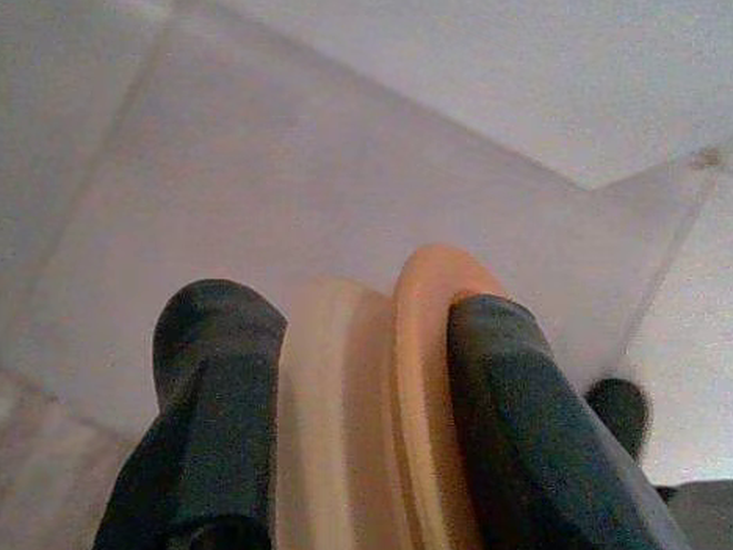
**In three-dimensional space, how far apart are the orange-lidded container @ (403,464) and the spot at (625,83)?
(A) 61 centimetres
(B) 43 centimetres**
(B)

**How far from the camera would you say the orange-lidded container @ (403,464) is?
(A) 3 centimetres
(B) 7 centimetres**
(B)

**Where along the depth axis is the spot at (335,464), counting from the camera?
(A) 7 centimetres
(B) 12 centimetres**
(A)

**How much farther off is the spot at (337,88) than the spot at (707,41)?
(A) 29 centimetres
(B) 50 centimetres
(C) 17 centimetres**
(A)

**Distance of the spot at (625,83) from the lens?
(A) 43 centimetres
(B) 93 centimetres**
(A)

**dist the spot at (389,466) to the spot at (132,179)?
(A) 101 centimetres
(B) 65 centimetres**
(B)

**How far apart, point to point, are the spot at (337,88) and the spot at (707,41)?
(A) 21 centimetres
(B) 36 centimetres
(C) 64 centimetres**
(B)

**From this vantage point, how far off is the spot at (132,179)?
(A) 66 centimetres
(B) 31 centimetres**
(A)

